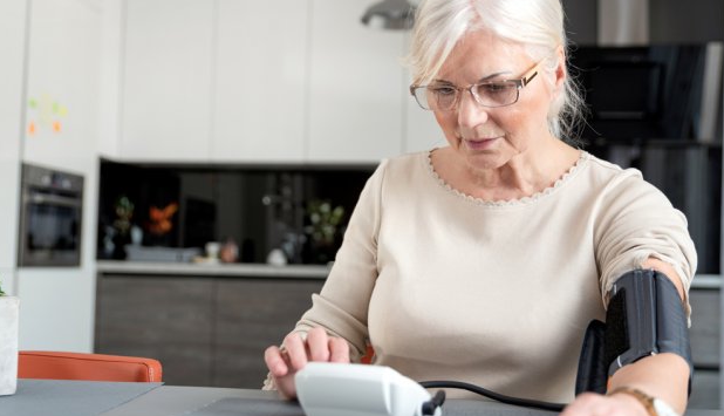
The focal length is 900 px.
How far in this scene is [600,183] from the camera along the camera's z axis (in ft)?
4.57

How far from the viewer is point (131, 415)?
96 cm

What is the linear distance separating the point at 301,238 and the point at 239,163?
1.80 feet

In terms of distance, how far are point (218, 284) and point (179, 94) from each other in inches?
39.9

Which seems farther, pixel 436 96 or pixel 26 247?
pixel 26 247

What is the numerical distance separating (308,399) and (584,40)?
4417 millimetres

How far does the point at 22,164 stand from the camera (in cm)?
371

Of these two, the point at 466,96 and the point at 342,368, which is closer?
the point at 342,368

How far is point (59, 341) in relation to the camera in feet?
13.3

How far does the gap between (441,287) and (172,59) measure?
139 inches

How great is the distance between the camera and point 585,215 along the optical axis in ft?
4.46

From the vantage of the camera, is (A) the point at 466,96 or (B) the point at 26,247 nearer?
(A) the point at 466,96

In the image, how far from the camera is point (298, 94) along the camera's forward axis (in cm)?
451

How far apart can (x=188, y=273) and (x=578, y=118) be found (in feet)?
9.81

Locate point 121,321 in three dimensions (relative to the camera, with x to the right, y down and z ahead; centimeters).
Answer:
(-117, 55, 439)

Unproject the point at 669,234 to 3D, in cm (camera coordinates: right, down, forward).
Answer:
(41, 4, 118)

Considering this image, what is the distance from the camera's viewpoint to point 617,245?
124cm

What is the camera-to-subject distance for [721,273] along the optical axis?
396 cm

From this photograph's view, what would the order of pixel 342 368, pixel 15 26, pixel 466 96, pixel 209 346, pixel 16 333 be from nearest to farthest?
pixel 342 368
pixel 16 333
pixel 466 96
pixel 15 26
pixel 209 346

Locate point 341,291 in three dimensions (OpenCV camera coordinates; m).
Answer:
(-0.03, 0.14, 1.49)

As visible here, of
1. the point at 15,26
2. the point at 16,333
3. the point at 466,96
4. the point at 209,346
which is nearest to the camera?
the point at 16,333

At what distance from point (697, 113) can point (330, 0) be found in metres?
1.84

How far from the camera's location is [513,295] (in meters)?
1.33
